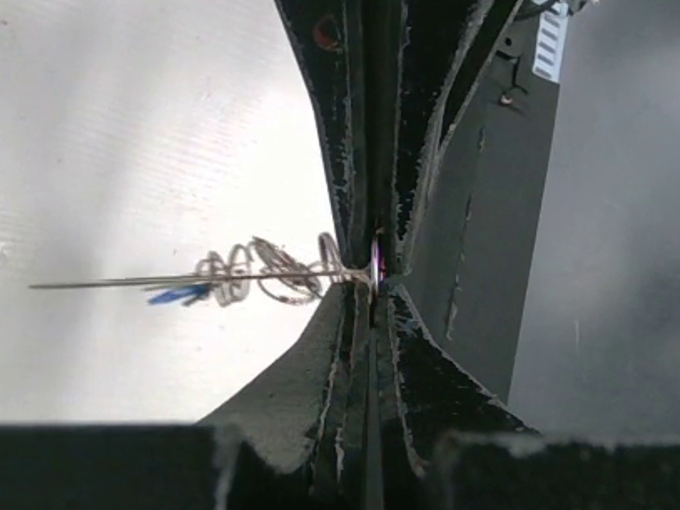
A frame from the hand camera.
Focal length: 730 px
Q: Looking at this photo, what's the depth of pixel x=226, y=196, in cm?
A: About 41.9 centimeters
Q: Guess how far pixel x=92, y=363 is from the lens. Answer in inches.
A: About 15.2 inches
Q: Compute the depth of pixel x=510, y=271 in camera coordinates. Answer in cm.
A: About 52.2 centimeters
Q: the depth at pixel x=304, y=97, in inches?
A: About 17.3 inches
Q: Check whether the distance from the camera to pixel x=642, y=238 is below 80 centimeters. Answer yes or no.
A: Yes
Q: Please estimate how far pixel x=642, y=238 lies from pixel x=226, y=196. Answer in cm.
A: About 36.5 centimeters
